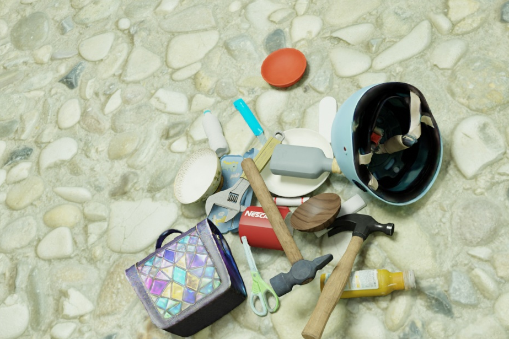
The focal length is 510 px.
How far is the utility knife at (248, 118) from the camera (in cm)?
128.4
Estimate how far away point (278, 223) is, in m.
1.020
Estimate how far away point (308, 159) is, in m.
1.108
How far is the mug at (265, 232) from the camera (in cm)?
111.5
